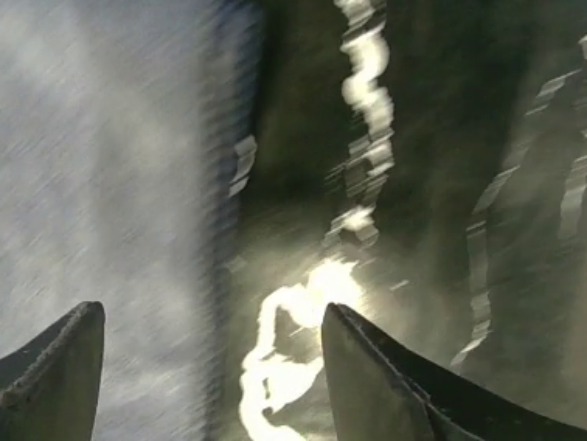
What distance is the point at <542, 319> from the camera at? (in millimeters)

About 184mm

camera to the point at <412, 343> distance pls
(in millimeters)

About 191mm

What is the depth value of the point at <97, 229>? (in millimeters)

About 189mm

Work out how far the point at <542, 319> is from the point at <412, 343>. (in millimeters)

About 37mm

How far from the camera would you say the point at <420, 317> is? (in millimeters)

About 188mm

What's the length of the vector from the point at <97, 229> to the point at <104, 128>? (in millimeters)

About 33mm

